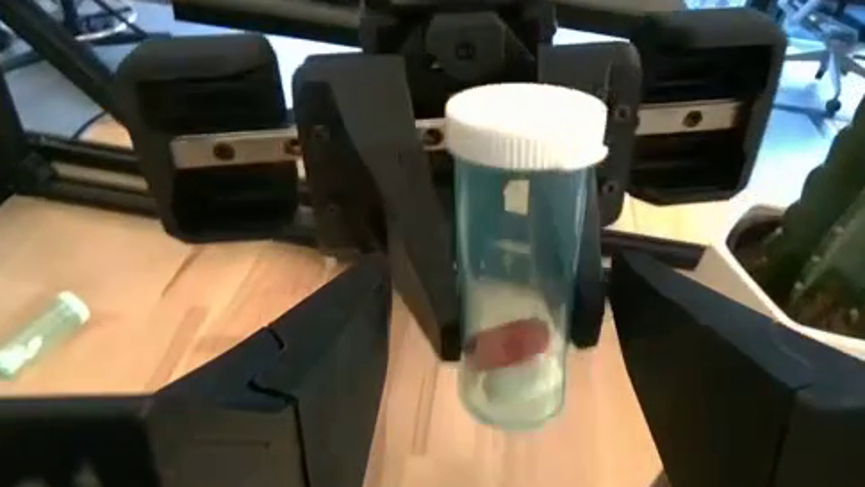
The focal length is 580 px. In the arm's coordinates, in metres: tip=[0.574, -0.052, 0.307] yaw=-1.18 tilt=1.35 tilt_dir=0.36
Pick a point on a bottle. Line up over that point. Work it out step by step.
Bottle: pixel (525, 264)
Spot straight below the gripper: (511, 272)
Error right in the image ≈ -0.001 m
Error up in the image ≈ -0.008 m
Image right, in the arm's axes = (cos(yaw), sin(yaw)) = (cos(-1.18), sin(-1.18)) = (0.381, -0.925)
Image up, in the arm's axes = (-sin(yaw), cos(yaw)) = (0.925, 0.381)
Move = error right × image right + error up × image up = -0.001 × (0.381, -0.925) + (-0.008) × (0.925, 0.381) = (-0.008, -0.002) m
Goal = tip + move = (0.574, -0.052) + (-0.008, -0.002) = (0.566, -0.054) m
Distance to move = √((-0.008)² + (-0.002)²) = 0.008 m
Lined up to begin with (within 0.02 m)? 0.008 < 0.02, so yes
